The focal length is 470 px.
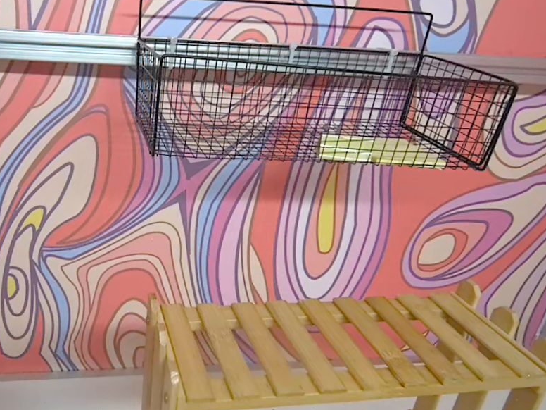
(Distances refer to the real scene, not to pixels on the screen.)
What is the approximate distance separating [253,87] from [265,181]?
0.432 ft

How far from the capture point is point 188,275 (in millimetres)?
716

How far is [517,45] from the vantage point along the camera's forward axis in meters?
0.781

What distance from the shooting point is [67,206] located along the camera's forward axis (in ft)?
1.978

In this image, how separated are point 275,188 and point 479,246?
380mm

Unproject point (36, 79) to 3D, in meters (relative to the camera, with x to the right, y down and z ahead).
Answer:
(-0.289, -0.148, 0.533)

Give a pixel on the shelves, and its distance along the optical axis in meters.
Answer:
(341, 346), 0.382 meters

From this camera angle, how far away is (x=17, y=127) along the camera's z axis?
1.775 ft

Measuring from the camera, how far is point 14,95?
52.7cm

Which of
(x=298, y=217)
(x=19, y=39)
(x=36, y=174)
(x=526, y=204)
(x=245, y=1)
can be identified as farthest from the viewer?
(x=526, y=204)

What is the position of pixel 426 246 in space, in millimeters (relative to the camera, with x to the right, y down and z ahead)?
(230, 65, 868)

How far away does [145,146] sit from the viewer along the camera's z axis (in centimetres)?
62.1

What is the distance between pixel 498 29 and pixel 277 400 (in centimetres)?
62.4

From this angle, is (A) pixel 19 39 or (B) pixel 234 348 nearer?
(B) pixel 234 348

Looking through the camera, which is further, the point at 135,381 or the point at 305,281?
the point at 305,281

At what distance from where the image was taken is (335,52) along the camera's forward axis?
636 millimetres

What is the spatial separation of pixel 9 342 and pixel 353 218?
559 mm

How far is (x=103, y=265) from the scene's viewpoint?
654 millimetres
